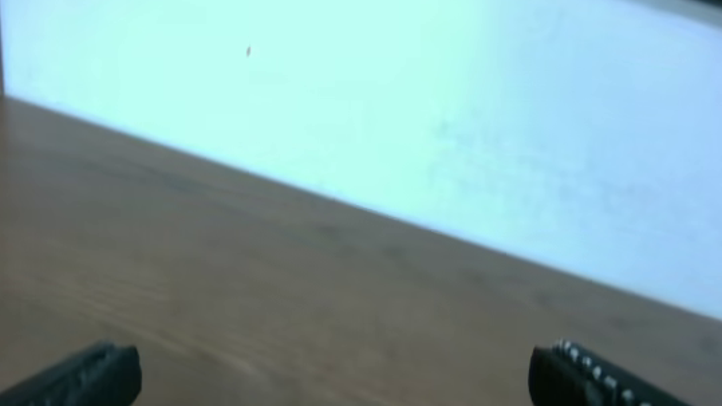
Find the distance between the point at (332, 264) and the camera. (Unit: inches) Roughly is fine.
About 19 in.
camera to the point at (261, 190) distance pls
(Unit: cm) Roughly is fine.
About 60 cm.
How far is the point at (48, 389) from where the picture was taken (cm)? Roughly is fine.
About 7 cm.
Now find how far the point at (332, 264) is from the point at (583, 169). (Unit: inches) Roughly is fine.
About 14 in.
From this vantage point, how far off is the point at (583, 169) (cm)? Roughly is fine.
About 60 cm.
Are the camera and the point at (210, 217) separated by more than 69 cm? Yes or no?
No.
